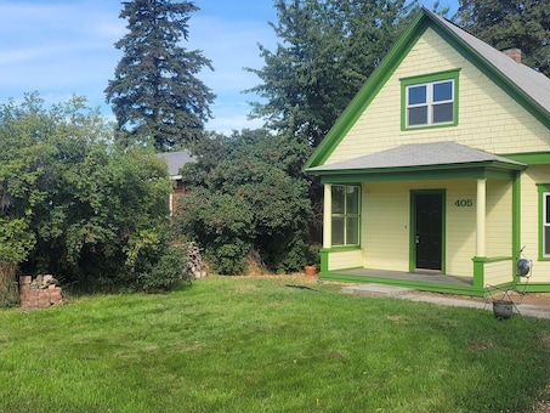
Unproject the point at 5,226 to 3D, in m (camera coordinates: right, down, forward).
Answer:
(-4.79, 0.36, 9.91)

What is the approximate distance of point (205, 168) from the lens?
18.0 m

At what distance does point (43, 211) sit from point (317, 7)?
46.4ft

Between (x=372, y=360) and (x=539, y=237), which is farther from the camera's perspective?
(x=539, y=237)

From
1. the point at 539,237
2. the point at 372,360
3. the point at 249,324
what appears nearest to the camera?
the point at 372,360

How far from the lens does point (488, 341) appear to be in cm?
766

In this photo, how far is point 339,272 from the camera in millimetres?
14856

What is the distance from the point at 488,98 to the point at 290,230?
7073mm

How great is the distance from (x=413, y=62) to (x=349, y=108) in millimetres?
2154

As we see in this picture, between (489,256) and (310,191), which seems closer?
(489,256)

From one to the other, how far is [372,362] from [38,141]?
746cm

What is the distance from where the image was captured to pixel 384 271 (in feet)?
50.1

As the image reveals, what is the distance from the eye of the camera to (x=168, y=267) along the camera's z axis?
1224 cm

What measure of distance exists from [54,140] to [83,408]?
21.9 feet

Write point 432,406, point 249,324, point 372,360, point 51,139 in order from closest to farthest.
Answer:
1. point 432,406
2. point 372,360
3. point 249,324
4. point 51,139

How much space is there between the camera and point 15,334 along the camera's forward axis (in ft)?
26.4

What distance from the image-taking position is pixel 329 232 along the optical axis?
49.3 feet

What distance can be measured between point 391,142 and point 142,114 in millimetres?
35056

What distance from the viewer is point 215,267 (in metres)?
16.8

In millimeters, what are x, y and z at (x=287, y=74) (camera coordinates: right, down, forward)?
(444, -4791, 20147)

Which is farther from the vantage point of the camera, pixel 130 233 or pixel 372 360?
pixel 130 233

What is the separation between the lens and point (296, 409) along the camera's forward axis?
505 cm

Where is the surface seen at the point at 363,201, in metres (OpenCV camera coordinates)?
(2.60, -0.16, 16.18)
